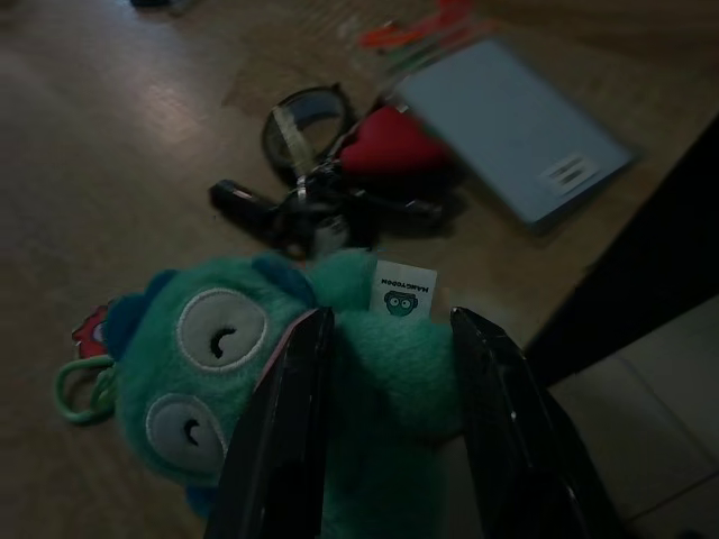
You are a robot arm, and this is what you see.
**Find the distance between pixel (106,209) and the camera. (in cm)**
23.1 centimetres

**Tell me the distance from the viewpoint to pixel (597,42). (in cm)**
21.3 centimetres

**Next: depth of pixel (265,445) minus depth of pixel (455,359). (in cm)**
-3.9 centimetres

